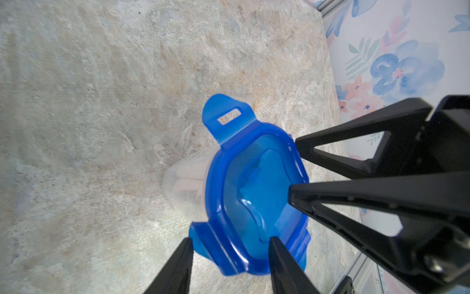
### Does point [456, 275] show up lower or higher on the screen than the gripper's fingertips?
lower

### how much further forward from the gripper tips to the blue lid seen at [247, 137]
roughly 25 mm

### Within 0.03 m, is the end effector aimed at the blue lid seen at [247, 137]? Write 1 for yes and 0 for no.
0

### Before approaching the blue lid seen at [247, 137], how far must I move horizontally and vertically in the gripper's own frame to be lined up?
right by 9 mm, up by 51 mm

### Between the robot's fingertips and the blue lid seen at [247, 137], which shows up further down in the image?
the robot's fingertips

